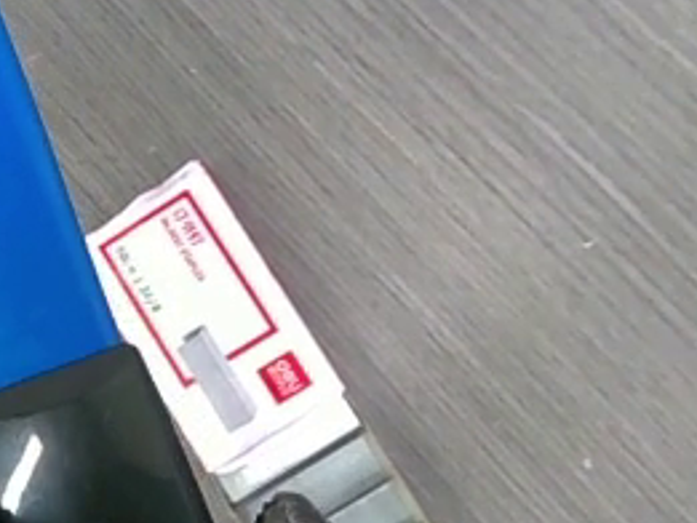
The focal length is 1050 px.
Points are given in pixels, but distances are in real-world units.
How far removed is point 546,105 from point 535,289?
0.154 feet

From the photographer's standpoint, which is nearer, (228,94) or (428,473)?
(428,473)

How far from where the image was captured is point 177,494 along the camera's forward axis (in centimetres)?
12.6

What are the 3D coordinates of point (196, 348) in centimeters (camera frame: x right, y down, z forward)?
(-3.7, 2.1, 24.9)

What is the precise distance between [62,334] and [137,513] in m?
0.025

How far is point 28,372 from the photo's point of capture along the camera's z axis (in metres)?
0.127

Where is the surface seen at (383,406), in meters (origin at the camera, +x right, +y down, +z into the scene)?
(0.008, 0.036, 0.259)

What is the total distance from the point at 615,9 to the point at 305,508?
193 millimetres

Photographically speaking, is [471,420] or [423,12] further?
[423,12]

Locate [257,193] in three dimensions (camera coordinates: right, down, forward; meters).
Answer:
(-0.024, -0.017, 0.271)

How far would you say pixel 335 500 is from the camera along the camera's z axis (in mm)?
251

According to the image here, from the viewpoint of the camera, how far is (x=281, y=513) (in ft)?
0.420

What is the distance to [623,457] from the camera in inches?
10.17

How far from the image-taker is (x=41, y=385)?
0.126 metres

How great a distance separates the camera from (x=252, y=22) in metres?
0.282

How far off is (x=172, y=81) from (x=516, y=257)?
99 millimetres

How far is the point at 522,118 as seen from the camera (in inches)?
10.93

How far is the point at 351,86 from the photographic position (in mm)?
279

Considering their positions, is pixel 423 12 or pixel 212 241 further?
pixel 423 12

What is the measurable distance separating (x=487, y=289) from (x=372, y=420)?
0.140 feet

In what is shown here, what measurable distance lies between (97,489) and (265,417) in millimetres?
123
